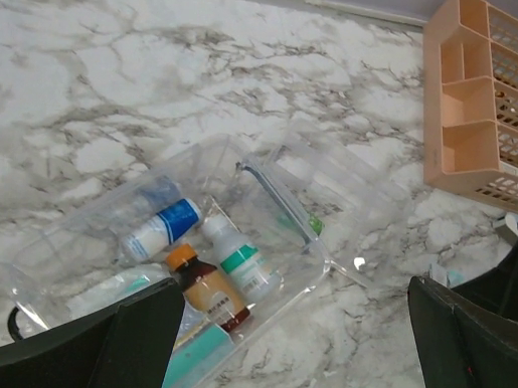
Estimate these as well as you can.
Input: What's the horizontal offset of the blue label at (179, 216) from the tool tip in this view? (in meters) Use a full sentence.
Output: The arm's lateral step to align the jaws with the blue label at (179, 216) is 0.129 metres to the left.
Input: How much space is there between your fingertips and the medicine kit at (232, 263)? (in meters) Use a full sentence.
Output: The gap between the jaw tips and the medicine kit at (232, 263) is about 0.272 metres.
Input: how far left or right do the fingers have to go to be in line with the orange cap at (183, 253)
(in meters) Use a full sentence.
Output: Laterally, the orange cap at (183, 253) lies away from the gripper tips by 0.122 metres to the left.
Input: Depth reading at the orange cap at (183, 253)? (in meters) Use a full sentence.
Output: The orange cap at (183, 253) appears at a camera distance of 0.397 metres.
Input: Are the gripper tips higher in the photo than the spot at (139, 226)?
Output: No.
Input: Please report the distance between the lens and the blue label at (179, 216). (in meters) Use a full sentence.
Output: Along the camera's viewing axis, the blue label at (179, 216) is 0.406 metres out.
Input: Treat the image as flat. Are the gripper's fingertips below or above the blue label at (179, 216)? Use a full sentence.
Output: In the image, the gripper's fingertips are below the blue label at (179, 216).
